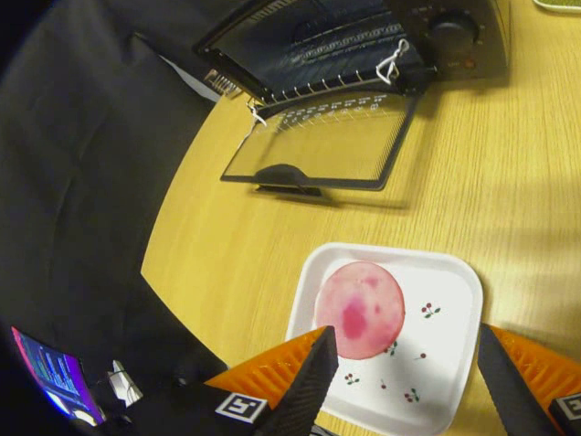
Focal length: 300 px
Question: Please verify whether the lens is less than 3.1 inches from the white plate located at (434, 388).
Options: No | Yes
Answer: No

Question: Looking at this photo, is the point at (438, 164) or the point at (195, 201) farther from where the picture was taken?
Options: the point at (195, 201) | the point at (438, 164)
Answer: the point at (195, 201)

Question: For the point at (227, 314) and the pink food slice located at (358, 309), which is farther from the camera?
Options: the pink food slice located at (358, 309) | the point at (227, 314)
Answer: the point at (227, 314)

